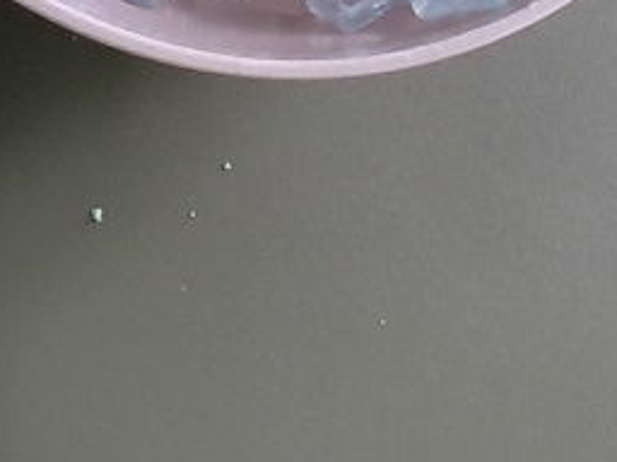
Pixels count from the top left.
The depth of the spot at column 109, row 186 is 30.7 cm.
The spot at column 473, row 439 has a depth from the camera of 32.5 cm.
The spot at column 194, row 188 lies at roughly 30.9 cm from the camera.
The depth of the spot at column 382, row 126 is 31.3 cm.
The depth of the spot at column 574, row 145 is 31.9 cm.
